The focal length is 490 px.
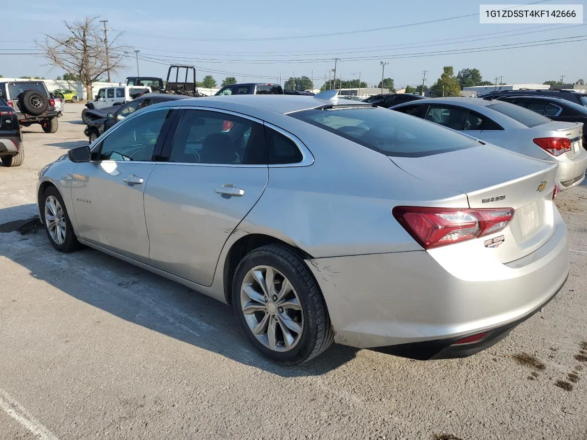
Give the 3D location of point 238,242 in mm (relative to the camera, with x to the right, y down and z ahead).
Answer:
(-345, 140, 3088)

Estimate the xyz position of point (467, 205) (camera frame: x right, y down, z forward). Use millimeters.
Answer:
(828, -71, 2332)

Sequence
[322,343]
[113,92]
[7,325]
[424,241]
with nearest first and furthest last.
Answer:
1. [424,241]
2. [322,343]
3. [7,325]
4. [113,92]

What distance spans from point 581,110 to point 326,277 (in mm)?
9727

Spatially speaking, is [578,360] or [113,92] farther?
[113,92]

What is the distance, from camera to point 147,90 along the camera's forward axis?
73.7 feet

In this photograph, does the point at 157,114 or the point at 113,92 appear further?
the point at 113,92

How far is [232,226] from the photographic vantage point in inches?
120

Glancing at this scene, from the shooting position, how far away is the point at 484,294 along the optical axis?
7.63ft

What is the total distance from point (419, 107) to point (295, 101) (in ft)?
16.1

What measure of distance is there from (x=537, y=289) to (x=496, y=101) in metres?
5.68

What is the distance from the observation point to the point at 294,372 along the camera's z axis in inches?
116

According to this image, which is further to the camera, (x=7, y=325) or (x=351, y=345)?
(x=7, y=325)

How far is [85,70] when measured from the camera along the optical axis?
2574 inches

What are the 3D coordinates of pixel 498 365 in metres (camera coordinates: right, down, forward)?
(1.25, 0.88, 2.97)

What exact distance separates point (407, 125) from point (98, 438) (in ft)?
8.79

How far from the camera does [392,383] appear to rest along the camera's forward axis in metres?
2.81

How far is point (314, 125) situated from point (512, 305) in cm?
152

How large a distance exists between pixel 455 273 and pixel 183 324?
2061 millimetres

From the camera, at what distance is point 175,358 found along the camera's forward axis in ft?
10.1

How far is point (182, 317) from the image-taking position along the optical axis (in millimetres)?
3643

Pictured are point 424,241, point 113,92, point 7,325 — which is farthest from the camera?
point 113,92

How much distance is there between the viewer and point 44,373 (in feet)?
9.63
